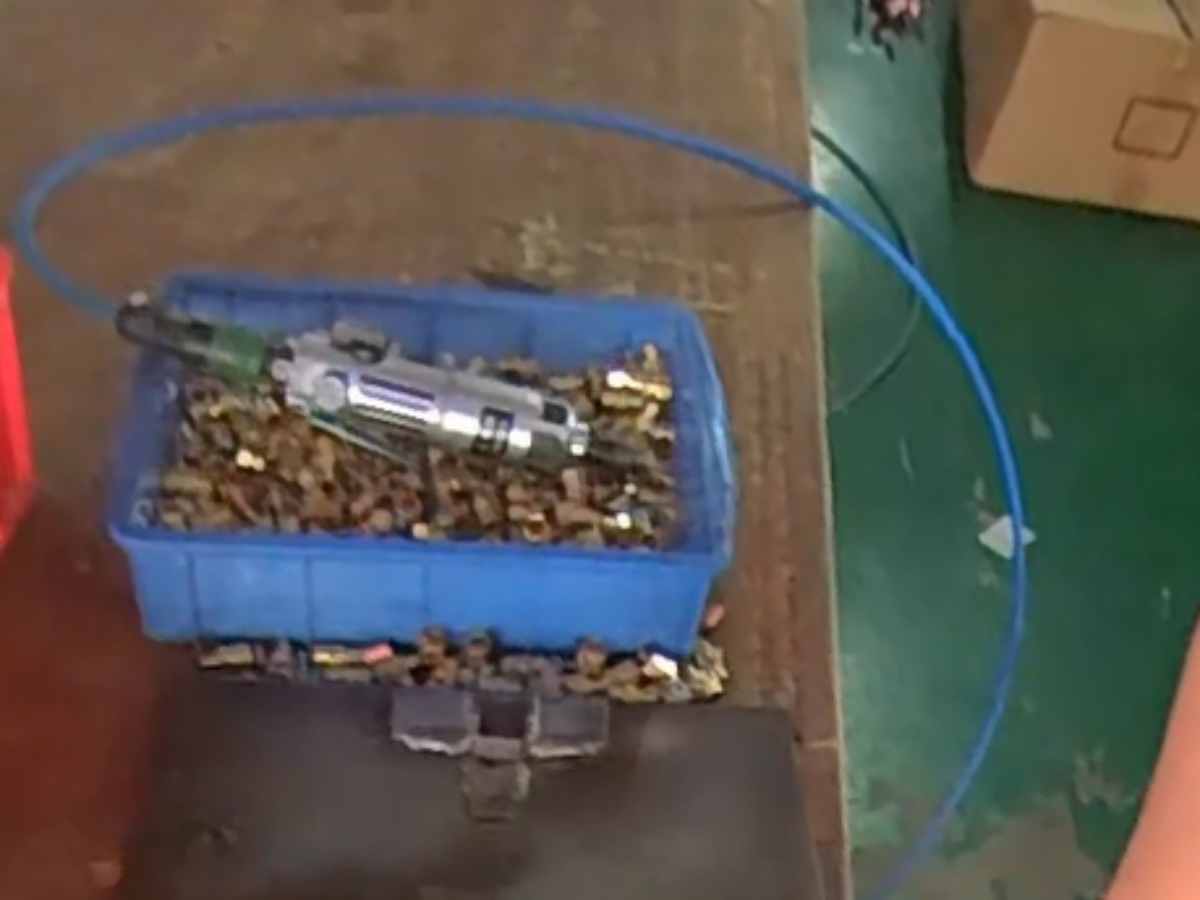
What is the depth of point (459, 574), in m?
0.750
